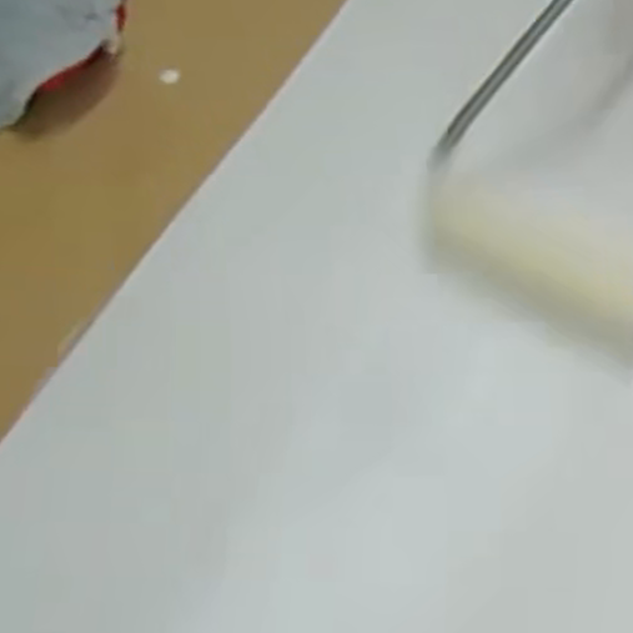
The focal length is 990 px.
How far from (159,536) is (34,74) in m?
0.209

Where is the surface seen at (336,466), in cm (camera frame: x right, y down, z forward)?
(1.0, 6.7, 45.3)

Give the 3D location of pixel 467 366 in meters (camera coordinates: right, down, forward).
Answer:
(0.074, 0.024, 0.477)

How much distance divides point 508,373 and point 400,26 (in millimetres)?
180

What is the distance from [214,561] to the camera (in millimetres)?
423

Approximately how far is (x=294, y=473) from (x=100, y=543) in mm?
87

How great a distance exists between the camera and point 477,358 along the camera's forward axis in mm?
477

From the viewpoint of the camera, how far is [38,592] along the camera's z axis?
0.391 meters

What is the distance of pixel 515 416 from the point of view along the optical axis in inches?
18.61

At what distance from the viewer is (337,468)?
454mm

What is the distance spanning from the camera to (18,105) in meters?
0.450

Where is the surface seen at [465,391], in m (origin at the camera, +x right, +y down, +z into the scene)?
(0.072, 0.036, 0.474)

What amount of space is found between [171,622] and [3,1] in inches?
11.28

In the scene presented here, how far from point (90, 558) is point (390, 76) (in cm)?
25.2

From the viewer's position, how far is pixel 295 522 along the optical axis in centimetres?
44.1

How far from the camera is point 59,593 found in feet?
1.292

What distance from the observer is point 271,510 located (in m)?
0.438
